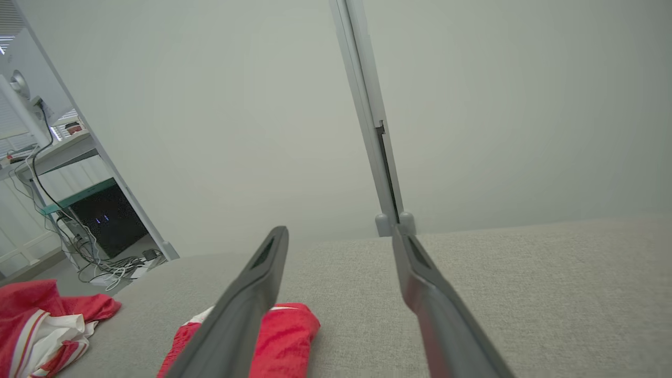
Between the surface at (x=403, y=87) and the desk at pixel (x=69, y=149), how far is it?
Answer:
154.3cm.
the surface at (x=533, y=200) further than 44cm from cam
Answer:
Yes.
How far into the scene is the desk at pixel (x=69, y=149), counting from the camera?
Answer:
118.1cm.
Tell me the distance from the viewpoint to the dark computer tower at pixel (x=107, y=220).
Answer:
195.9cm.
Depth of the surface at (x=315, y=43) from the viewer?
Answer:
59.5cm.
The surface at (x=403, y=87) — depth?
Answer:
58.6cm.
